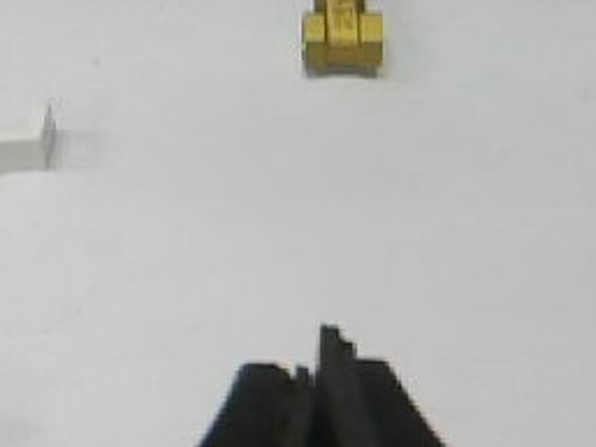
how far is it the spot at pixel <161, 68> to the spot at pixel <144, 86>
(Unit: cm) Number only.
1.2
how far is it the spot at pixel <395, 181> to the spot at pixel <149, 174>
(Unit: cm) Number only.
10.0
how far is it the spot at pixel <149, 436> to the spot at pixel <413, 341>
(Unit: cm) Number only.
10.1
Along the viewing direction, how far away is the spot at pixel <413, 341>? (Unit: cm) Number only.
41.9
